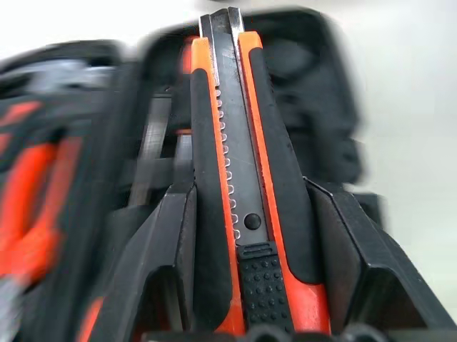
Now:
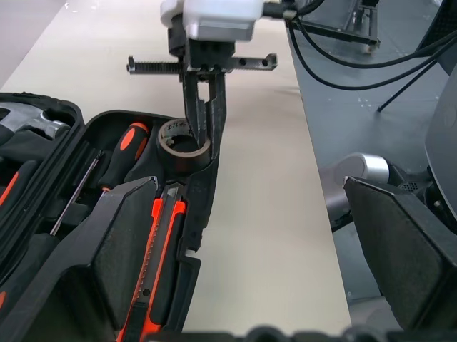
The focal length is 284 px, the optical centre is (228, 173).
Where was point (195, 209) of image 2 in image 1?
[327, 125]
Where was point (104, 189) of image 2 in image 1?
[179, 133]
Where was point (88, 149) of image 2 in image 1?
[144, 89]
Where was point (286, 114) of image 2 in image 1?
out of view
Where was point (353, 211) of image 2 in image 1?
on the gripper
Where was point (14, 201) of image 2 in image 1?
[73, 175]
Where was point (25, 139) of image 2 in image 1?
[64, 100]
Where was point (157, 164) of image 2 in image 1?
hidden
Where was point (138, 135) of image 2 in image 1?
hidden
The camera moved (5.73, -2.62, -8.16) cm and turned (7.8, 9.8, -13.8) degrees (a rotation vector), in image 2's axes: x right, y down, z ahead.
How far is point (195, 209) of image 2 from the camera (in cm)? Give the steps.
Same point in image 1: (327, 125)
Lens distortion: small
Corrected for the turn = (327, 125) rotated by (-7.8, -9.8, 13.8) degrees = (278, 183)
Shift in x = 278 − 195 = 83 px
Pixels from centre = 278 − 228 = 50 px
Depth = (focal length × move right − pixels from centre × move ahead) / shift = (284 × 5.73 − 50 × (-8.16)) / 83 = (1627.32 − (-408)) / 83 = 2035.32 / 83 = 24.5 cm
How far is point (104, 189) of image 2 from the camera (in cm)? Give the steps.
Same point in image 1: (179, 133)
Lens distortion: small
Corrected for the turn = (179, 133) rotated by (-7.8, -9.8, 13.8) degrees = (135, 154)
Shift in y = 154 − 189 = -35 px
Pixels from centre = 154 − 173 = -19 px
Depth = (focal length × move down − pixels from centre × move ahead) / shift = (284 × (-2.62) − (-19) × (-8.16)) / (-35) = (-744.08 − 155.04) / (-35) = -899.12 / (-35) = 25.7 cm
